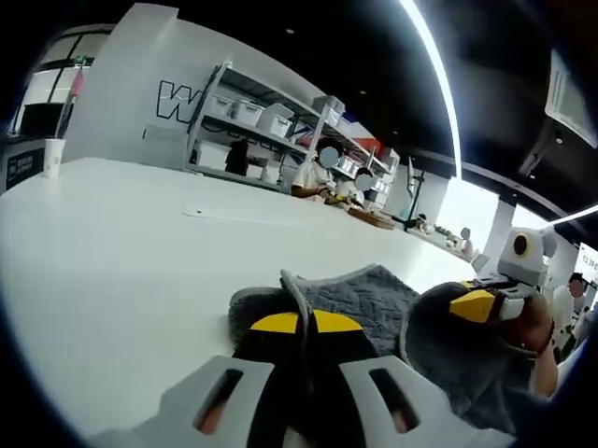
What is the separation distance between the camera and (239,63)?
1948mm

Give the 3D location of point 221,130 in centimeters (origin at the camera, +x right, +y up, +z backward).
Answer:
(-107.7, 126.3, -228.8)

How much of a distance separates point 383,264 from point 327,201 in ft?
3.74

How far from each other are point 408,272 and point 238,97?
8.876 ft

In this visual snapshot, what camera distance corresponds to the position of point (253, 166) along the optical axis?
2488 millimetres

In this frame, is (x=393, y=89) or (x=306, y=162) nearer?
(x=306, y=162)

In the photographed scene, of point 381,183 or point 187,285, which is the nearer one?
point 187,285

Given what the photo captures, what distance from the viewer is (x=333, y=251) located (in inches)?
15.34

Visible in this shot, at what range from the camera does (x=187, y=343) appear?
3.53 inches

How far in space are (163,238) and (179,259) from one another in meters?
0.05

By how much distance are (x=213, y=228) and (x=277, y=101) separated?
2578 mm

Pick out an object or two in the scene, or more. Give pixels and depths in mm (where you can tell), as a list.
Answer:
- paper cup (50, 160)
- flat sheet (229, 217)
- grey quilted towel (369, 294): 196 mm
- white table (122, 243)

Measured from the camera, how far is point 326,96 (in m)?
2.57

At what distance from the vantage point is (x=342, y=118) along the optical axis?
113.85 inches

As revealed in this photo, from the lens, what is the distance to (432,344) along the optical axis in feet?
0.40

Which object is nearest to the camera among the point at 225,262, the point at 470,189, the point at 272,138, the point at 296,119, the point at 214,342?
the point at 214,342

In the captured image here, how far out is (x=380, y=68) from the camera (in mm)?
1968

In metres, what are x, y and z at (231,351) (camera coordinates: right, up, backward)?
(-0.044, -0.079, -0.099)
